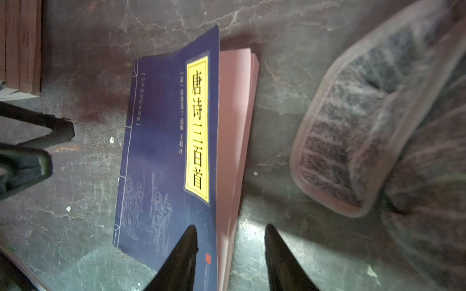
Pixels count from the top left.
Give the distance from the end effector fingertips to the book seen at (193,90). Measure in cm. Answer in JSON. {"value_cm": 9.6}
